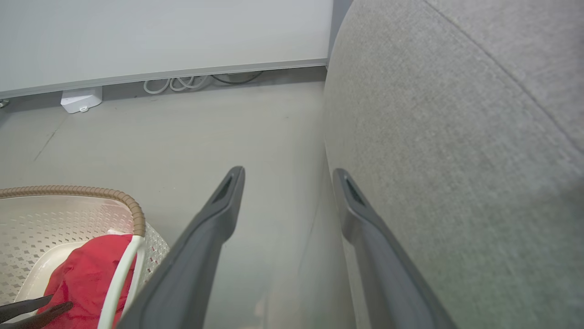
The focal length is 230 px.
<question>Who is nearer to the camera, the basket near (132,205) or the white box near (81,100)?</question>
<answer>The basket</answer>
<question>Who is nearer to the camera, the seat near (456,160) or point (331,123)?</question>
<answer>The seat near (456,160)</answer>
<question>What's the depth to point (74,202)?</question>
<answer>282 millimetres</answer>
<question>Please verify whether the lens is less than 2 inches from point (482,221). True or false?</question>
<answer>False</answer>
